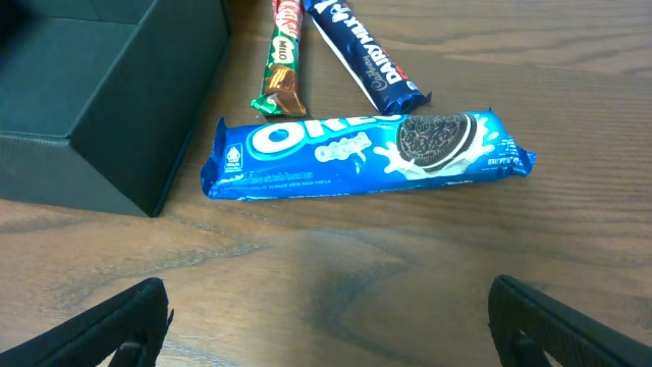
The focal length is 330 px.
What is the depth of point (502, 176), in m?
0.190
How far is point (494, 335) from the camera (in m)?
0.090
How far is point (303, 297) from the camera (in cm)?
18.0
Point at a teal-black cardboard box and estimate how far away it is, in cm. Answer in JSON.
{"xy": [75, 98], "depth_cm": 24.8}
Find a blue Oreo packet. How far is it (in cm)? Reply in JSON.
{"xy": [333, 157], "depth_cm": 18.3}
